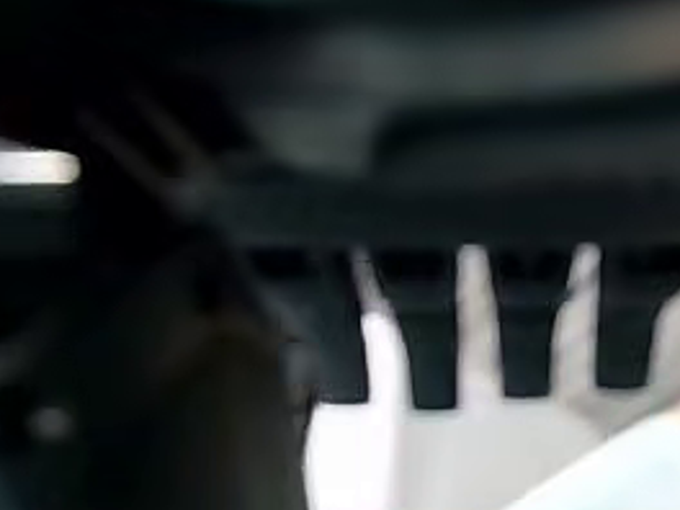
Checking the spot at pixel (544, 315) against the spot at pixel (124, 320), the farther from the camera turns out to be the spot at pixel (544, 315).
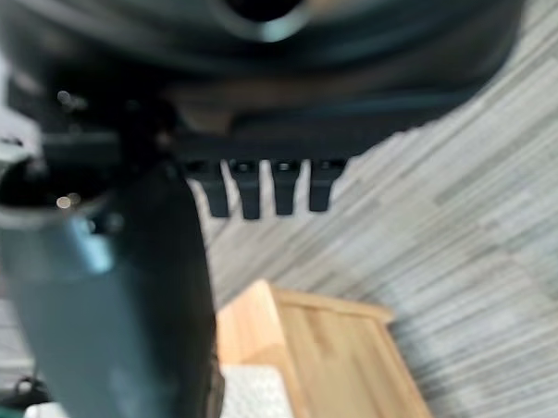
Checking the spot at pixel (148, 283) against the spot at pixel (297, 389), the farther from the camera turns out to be the spot at pixel (297, 389).
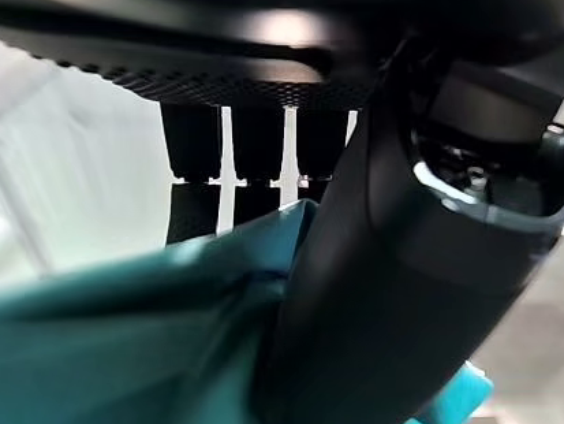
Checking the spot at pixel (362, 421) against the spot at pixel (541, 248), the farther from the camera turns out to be the spot at pixel (362, 421).
